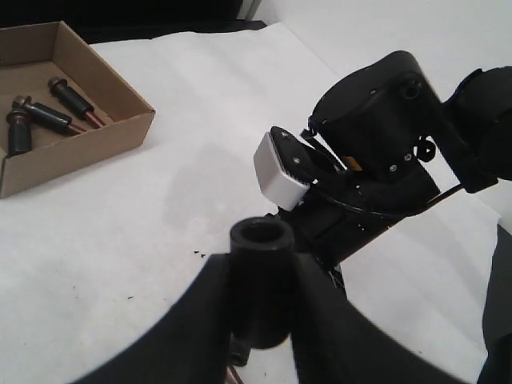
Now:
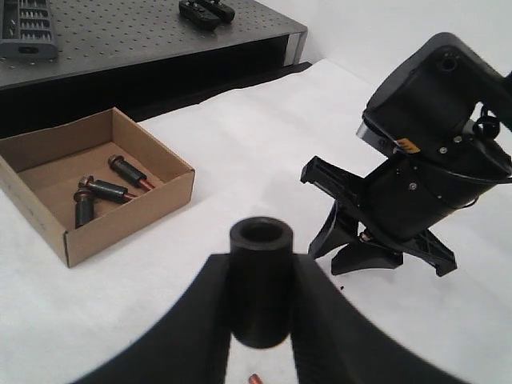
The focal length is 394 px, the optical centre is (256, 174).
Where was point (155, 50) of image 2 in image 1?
out of view
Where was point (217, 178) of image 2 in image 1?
[170, 124]
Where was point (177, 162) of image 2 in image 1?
[135, 99]
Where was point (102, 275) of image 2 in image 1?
[40, 212]
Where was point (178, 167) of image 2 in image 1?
[136, 105]
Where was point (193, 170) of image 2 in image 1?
[153, 111]
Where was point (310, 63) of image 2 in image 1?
[265, 23]
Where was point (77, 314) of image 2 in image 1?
[10, 253]
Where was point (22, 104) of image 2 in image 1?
out of view
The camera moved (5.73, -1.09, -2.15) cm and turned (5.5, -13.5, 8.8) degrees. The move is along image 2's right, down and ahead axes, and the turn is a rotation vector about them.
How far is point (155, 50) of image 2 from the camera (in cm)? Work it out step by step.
Same point in image 1: out of view, so can't triangulate
Depth by eye ≈ 63.3 cm
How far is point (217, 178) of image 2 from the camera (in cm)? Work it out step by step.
Same point in image 1: (170, 124)
Lens distortion: small
With the camera's turn undone = (170, 124) rotated by (-5.5, 13.5, -8.8) degrees = (261, 169)
Parallax in x = 261 − 217 = 44 px
Pixels from centre = 261 − 256 = 5 px
Depth = (focal length × move right − pixels from centre × move ahead) / parallax = (394 × 5.73 − 5 × (-2.15)) / 44 = (2257.62 − (-10.75)) / 44 = 2268.37 / 44 = 51.6 cm
